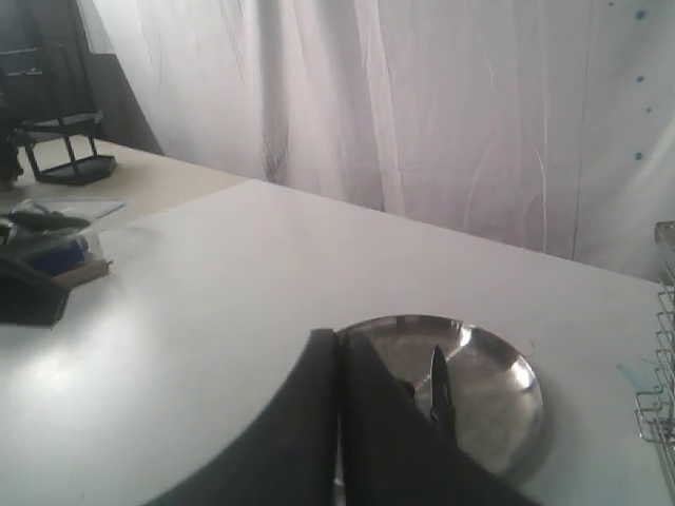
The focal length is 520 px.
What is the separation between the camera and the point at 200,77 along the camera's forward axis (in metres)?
1.368

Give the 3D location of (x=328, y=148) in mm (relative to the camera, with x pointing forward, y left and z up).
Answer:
(1169, 18, 187)

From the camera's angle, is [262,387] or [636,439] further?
[262,387]

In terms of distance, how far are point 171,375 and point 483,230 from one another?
1.961 feet

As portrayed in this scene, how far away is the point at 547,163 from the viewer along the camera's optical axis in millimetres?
827

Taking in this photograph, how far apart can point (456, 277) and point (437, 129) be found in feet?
1.067

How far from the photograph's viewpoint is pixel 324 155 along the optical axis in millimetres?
1188

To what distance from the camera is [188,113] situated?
1.482 metres

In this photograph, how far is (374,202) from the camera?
44.22 inches

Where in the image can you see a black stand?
[63,147]

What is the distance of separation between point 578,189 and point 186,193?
0.819 metres

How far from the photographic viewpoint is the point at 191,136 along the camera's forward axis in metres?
1.523

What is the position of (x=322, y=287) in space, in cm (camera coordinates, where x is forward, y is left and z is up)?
(75.8, 2.1, -8.2)

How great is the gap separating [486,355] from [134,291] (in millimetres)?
527

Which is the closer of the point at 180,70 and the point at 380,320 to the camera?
the point at 380,320

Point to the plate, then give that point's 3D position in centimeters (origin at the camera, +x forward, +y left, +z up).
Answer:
(496, 389), at (53.1, -16.2, -16.1)

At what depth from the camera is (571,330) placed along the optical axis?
0.615 meters

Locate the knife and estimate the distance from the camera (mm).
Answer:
(440, 389), 528 mm

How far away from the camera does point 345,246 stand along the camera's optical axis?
2.868ft

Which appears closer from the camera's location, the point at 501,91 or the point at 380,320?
the point at 380,320
